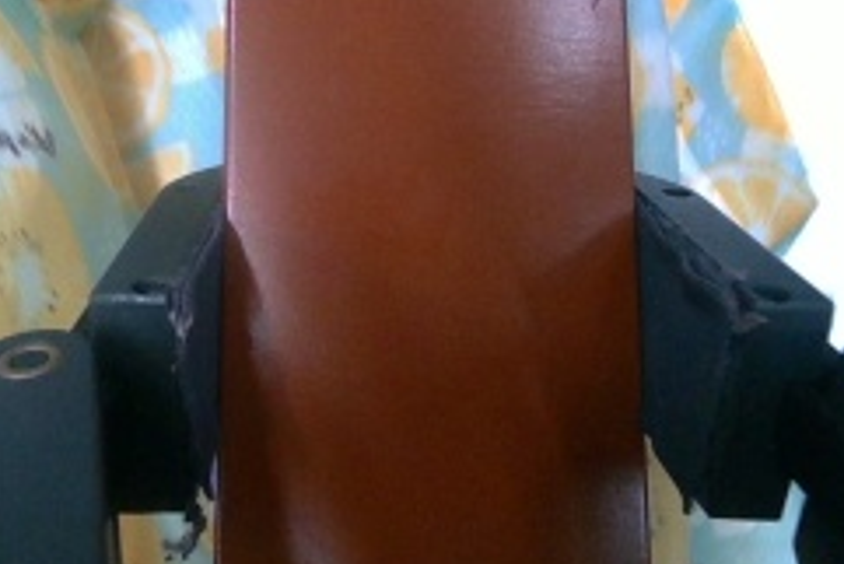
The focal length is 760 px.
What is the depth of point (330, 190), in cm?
8.4
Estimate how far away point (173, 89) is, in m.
0.227
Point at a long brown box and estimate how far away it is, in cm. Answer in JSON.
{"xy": [422, 124], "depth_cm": 8.6}
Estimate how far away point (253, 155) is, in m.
0.085
